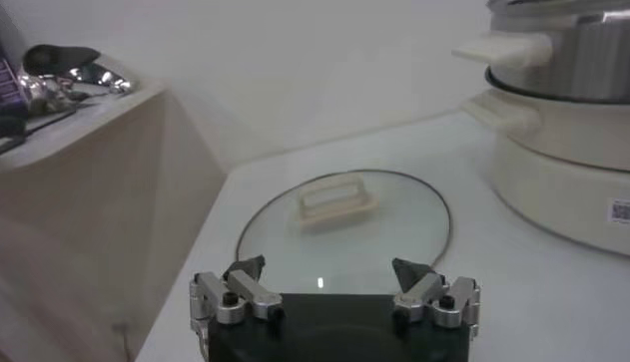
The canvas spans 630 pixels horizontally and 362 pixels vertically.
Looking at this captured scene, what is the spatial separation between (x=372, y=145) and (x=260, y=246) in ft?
1.008

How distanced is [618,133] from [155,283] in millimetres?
1017

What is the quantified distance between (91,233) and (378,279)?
81.6 centimetres

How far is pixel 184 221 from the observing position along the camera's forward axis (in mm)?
823

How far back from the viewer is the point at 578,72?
0.803 ft

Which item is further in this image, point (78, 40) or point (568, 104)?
point (78, 40)

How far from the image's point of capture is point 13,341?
2.894ft

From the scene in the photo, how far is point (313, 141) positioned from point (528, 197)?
0.448 m

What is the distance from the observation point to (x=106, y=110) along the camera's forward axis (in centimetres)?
49.1

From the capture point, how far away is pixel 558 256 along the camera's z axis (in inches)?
12.28

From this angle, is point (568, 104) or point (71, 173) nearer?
point (568, 104)

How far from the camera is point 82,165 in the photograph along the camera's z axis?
2.467 ft

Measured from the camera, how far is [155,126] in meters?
0.705

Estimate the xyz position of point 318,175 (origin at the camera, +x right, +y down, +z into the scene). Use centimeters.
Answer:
(0.7, -1.1, 58.5)

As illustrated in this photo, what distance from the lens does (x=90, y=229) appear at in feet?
2.747

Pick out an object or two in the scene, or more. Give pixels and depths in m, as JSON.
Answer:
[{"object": "cream handle", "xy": [336, 204], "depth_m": 0.424}]

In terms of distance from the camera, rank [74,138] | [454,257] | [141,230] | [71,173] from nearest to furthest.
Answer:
[454,257]
[74,138]
[71,173]
[141,230]

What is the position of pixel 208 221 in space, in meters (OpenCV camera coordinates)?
(-0.178, 0.068, 0.546)
